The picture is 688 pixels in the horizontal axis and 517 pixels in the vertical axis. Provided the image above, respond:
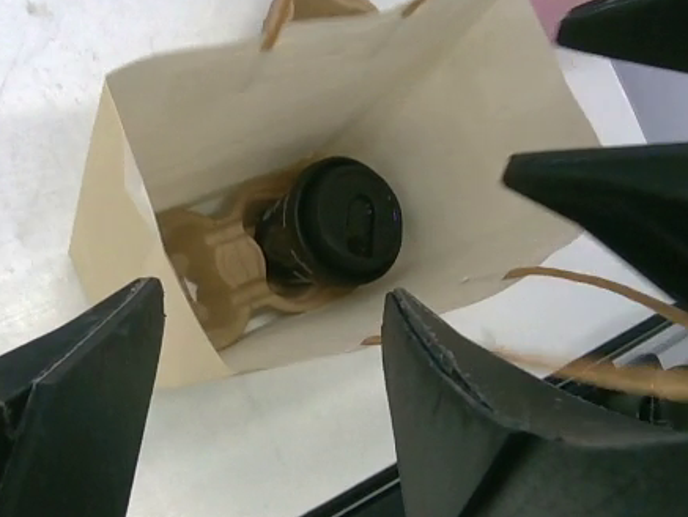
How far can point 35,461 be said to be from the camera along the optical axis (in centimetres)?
7.8

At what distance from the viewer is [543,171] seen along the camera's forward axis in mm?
193

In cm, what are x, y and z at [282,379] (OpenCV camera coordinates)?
(-4.9, 9.4, 49.1)

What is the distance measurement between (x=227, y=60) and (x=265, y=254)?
0.225 metres

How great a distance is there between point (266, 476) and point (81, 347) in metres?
0.402

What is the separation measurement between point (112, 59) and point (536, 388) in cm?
48.3

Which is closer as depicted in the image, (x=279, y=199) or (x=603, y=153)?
(x=603, y=153)

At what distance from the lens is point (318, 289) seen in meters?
0.449

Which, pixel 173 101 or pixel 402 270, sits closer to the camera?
pixel 173 101

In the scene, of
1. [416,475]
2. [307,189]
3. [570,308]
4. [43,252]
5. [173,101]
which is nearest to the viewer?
[416,475]

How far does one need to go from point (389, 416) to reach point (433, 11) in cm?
34.4

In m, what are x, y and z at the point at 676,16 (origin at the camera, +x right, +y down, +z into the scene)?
(0.107, -0.078, 0.203)

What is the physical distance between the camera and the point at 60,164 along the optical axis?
0.446 meters

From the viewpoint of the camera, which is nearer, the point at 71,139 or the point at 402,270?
the point at 402,270

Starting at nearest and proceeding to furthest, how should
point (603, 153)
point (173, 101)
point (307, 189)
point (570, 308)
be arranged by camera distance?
1. point (603, 153)
2. point (173, 101)
3. point (307, 189)
4. point (570, 308)

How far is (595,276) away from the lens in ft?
2.186

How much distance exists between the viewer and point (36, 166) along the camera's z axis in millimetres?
438

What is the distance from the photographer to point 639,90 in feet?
2.601

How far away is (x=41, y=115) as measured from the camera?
1.467 feet

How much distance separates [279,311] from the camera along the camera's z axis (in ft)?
1.521

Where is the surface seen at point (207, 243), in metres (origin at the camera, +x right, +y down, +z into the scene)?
(-0.099, -0.011, 0.441)

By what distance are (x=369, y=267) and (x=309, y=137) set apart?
0.305ft

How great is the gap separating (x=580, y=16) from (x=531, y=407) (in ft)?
0.598
